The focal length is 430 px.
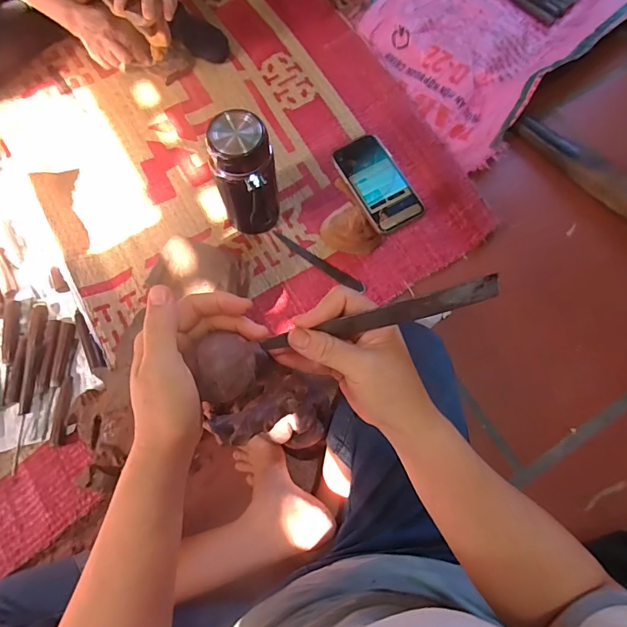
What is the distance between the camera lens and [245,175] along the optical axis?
0.622 meters

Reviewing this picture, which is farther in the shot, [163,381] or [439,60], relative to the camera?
[439,60]

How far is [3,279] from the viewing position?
0.716m

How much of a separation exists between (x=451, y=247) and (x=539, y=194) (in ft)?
0.675

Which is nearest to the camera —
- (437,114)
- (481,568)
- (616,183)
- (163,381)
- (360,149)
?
(163,381)

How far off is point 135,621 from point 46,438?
19.50 inches

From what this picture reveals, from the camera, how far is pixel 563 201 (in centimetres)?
78.3

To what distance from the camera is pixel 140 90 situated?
85.2cm

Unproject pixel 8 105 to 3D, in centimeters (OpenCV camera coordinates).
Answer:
(-59.5, -40.6, 83.1)

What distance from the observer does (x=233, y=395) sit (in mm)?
299

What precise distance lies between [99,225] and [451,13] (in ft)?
2.748

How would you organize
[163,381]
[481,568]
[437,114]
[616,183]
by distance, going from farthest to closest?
[437,114]
[616,183]
[481,568]
[163,381]

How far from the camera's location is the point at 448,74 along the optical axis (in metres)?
0.845

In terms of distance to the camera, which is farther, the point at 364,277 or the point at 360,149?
the point at 364,277

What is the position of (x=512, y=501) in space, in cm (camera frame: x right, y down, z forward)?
(15.0, 14.1, 32.0)

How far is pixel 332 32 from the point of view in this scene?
2.927 feet

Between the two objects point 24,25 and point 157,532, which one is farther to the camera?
point 24,25

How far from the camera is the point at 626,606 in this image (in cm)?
27.5

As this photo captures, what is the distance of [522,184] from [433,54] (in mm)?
321

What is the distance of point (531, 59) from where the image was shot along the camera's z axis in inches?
33.90

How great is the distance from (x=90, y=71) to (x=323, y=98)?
47.9cm

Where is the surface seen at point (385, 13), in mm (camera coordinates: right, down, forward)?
(151, -630, 895)

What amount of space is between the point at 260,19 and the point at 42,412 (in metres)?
0.870
